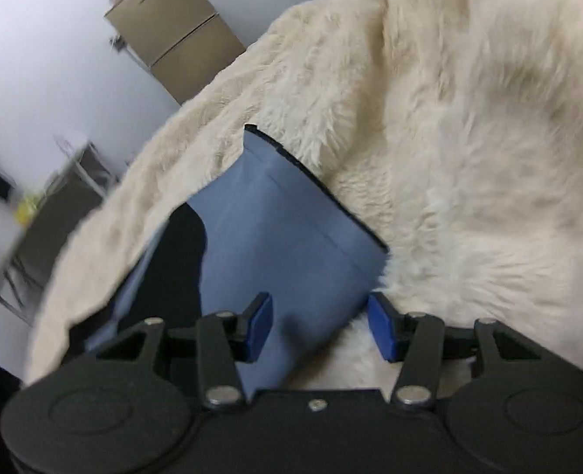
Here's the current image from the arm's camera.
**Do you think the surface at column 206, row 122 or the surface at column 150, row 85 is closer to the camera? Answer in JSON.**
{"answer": "surface at column 206, row 122"}

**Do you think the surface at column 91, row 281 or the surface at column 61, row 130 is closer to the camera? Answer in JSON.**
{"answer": "surface at column 91, row 281"}

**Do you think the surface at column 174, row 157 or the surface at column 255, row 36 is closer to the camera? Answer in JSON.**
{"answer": "surface at column 174, row 157"}

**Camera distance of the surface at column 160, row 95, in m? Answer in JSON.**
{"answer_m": 1.50}

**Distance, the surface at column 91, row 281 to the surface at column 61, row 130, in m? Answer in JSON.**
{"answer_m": 1.34}

